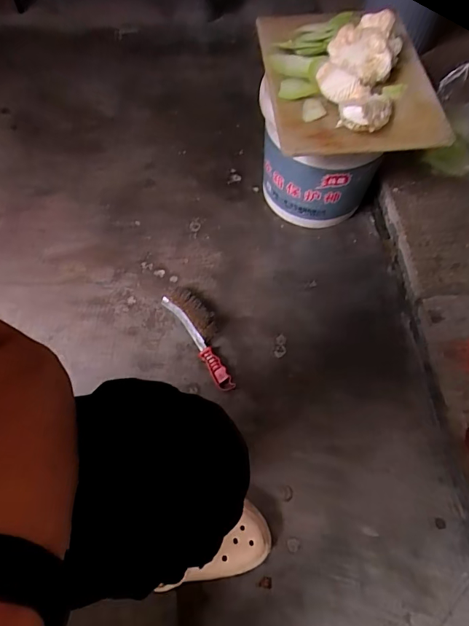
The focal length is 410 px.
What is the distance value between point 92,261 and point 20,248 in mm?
170

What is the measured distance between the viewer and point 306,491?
660 mm

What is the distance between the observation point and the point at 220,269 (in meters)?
0.860

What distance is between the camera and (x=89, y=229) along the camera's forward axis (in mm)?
912

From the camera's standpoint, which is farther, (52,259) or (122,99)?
(122,99)

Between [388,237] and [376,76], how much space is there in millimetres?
318

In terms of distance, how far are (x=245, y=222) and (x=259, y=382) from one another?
370 millimetres

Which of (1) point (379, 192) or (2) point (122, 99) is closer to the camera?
(1) point (379, 192)

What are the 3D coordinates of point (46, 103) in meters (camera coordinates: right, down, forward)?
(-0.569, -0.634, 1.234)

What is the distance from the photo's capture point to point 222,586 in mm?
592

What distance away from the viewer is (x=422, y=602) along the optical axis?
0.593 meters

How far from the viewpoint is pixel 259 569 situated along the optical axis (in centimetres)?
60.5

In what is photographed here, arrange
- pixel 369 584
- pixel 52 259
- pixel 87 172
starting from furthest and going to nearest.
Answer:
pixel 87 172
pixel 52 259
pixel 369 584

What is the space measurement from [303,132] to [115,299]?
18.26 inches

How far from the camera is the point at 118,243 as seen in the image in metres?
0.892

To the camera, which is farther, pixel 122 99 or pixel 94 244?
pixel 122 99

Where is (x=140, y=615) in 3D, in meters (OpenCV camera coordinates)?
(-0.134, 0.431, 0.572)

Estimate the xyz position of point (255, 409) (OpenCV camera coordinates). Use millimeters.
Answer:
(39, 173, 722)

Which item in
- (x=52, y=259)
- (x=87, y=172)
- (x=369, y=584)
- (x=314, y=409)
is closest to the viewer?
(x=369, y=584)

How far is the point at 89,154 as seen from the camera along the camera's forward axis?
1.042 metres

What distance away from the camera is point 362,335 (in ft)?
2.575

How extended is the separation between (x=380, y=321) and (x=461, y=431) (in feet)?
0.801

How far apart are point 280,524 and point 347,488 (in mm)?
124
